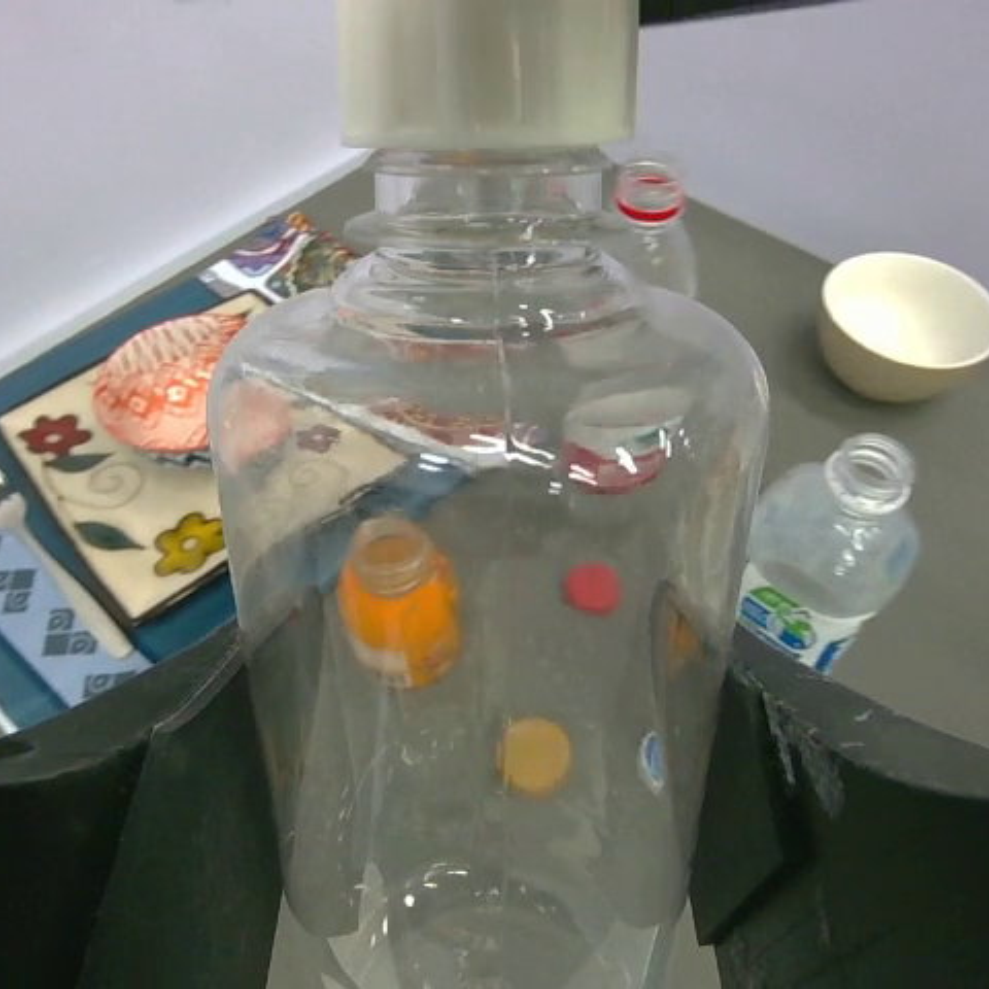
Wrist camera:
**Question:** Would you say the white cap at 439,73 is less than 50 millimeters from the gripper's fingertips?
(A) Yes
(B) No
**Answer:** (B)

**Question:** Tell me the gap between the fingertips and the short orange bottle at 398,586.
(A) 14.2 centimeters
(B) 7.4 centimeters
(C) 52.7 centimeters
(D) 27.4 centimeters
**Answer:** (B)

